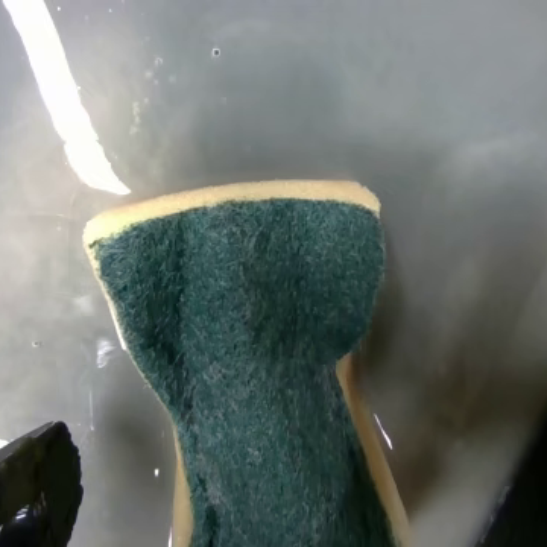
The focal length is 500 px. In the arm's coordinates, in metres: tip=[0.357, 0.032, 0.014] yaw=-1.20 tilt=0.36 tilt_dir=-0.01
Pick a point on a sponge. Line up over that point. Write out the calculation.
Sponge: pixel (240, 265)
Going straight down, the gripper lands at: (319, 448)
Gap right in the image ≈ -0.014 m
Gap up in the image ≈ 0.036 m
Image right, in the arm's axes = (cos(yaw), sin(yaw)) = (cos(-1.20), sin(-1.20)) = (0.362, -0.932)
Image up, in the arm's axes = (-sin(yaw), cos(yaw)) = (0.932, 0.362)
Move = gap right · image right + gap up · image up = -0.014 · (0.362, -0.932) + 0.036 · (0.932, 0.362) = (0.028, 0.026) m
New position = tip + move = (0.357, 0.032) + (0.028, 0.026) = (0.385, 0.058) m
Distance to move = √(0.028² + 0.026²) = 0.038 m
Already lined up (within 0.02 m)? 0.038 ≥ 0.02, so no
